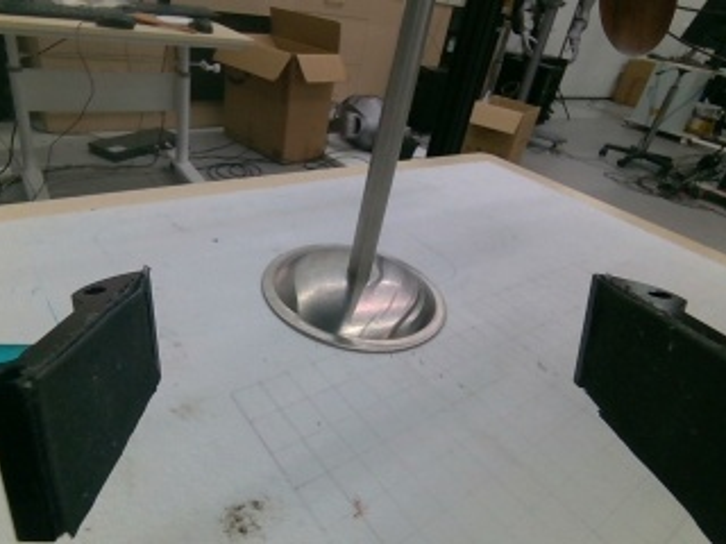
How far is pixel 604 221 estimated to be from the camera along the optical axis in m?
0.670

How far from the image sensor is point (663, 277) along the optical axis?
55.1 centimetres

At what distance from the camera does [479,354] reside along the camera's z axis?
37.0cm

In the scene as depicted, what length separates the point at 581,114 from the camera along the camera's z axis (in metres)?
4.915

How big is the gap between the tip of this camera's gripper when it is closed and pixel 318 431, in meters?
0.186

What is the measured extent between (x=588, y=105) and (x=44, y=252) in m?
5.468

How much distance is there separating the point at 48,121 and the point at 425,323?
8.071 feet

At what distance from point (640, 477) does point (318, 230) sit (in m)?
0.325

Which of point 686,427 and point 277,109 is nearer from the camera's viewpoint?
point 686,427

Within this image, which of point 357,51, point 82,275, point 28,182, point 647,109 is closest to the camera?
point 82,275

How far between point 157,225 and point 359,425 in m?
0.276

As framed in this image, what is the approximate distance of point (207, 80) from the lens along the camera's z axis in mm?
2549

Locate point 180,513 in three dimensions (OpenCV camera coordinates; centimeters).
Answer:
(-8.5, 11.2, 22.0)

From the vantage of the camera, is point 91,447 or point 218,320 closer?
point 91,447

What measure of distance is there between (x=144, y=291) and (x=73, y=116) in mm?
2609

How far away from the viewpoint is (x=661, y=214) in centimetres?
293.7

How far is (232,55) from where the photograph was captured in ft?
7.655

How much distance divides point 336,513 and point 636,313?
20.1 centimetres

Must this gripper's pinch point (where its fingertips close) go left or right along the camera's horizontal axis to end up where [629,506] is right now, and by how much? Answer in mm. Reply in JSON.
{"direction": "right", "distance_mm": 145}

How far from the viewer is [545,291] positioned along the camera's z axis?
47.1 centimetres

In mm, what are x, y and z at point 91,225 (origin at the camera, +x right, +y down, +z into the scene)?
(-242, -42, 418)

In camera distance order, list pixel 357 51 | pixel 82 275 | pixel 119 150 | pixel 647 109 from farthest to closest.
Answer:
pixel 647 109 > pixel 357 51 > pixel 119 150 > pixel 82 275

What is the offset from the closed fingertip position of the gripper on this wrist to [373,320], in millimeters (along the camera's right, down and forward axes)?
(8, 29, 257)

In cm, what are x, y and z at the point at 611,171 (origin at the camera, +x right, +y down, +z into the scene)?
(170.8, -70.0, 356.7)

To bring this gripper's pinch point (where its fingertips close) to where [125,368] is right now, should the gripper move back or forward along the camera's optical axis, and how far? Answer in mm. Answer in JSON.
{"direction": "back", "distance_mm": 37}

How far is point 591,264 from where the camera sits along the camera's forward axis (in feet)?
1.785

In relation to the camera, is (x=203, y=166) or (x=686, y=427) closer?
(x=686, y=427)
